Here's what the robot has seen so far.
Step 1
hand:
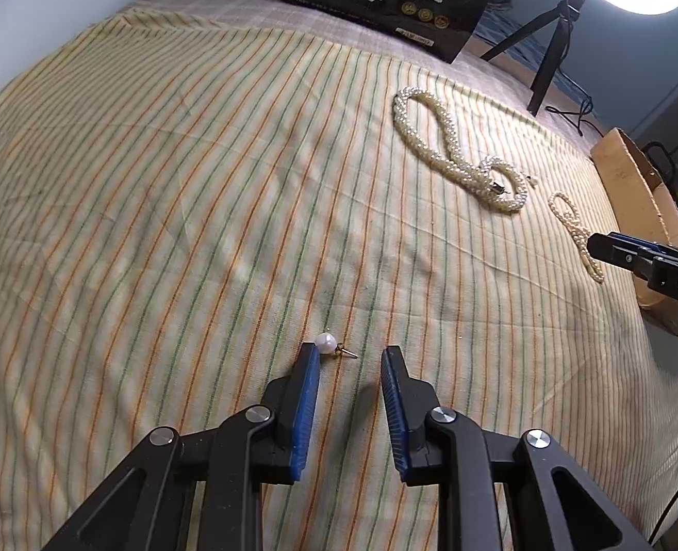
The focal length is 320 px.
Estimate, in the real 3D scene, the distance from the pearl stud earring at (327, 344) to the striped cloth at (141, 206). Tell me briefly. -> Roughly 108 millimetres in a straight line.
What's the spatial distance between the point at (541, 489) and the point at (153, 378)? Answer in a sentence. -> That's roughly 127 millimetres.
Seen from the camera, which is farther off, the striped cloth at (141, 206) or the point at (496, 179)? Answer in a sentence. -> The farther one is the point at (496, 179).
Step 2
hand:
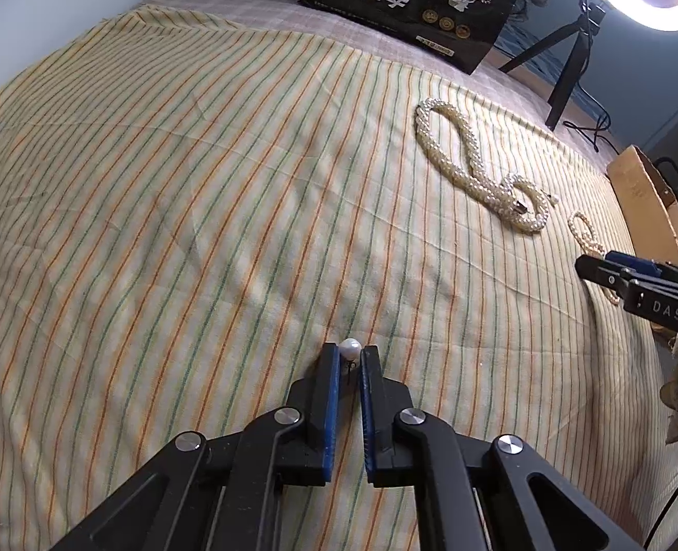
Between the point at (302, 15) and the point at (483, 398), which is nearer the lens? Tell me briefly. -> The point at (483, 398), I think.
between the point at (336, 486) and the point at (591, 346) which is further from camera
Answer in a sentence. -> I think the point at (591, 346).
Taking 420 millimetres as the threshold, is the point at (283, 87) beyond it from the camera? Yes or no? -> no
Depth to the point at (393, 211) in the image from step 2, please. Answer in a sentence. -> I'd estimate 159 millimetres.
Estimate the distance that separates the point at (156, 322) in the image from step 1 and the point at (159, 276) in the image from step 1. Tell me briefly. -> Estimated: 20 millimetres.
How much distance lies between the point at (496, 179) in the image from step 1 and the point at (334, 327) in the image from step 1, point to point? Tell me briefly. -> Roughly 171 millimetres.
